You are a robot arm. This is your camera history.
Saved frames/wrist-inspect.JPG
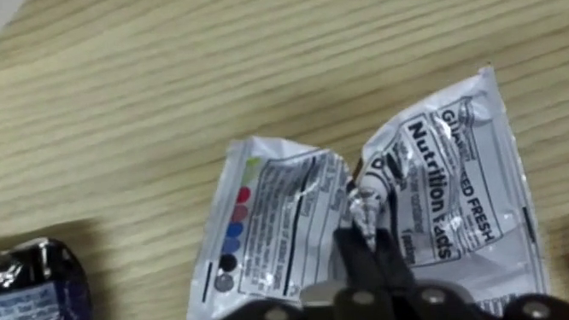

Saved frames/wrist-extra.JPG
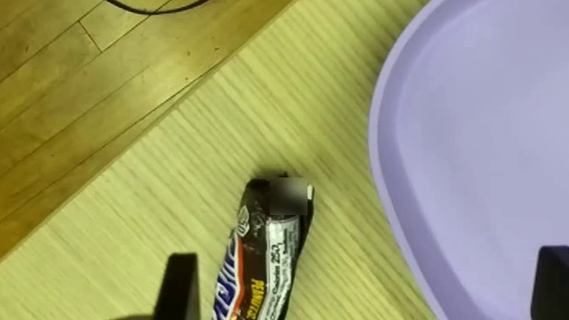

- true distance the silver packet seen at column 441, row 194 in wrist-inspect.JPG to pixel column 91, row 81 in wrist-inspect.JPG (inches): 4.8
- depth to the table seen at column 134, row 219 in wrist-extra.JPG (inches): 10.5
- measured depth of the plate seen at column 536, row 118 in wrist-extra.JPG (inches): 10.1
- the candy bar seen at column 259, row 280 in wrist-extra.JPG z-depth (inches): 9.8
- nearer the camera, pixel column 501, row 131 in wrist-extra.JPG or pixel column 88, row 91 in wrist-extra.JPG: pixel column 501, row 131 in wrist-extra.JPG
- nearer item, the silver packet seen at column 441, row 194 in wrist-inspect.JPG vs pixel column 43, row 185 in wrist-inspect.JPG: silver packet seen at column 441, row 194 in wrist-inspect.JPG
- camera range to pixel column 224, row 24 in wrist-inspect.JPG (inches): 8.5
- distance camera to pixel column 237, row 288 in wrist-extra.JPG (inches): 10.1
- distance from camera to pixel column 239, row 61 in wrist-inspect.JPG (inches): 8.5
